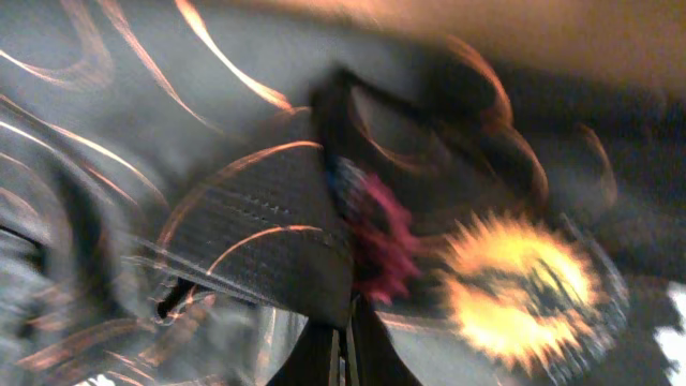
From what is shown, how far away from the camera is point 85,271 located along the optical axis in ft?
0.434

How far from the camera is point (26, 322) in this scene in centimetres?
13.3

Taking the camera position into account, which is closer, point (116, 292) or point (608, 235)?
point (608, 235)

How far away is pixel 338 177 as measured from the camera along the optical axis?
0.108 meters

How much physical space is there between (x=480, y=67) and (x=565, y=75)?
21mm

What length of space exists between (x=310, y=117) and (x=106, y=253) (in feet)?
0.317

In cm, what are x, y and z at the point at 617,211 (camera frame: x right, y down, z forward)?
(7.7, 0.6, 9.5)

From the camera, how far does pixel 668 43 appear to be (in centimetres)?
8.4

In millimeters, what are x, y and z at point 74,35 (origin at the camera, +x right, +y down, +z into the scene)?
(-89, -52, 115)

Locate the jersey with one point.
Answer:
[214,214]

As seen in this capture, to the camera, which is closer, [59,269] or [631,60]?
[631,60]

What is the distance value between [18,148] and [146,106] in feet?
0.181

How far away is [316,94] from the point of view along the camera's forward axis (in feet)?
0.346

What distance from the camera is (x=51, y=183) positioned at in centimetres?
12.8

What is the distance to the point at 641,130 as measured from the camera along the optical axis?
8.9cm

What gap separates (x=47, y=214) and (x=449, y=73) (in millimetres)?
150

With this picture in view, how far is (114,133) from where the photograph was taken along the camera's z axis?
0.121 meters

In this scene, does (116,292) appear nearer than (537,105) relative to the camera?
No
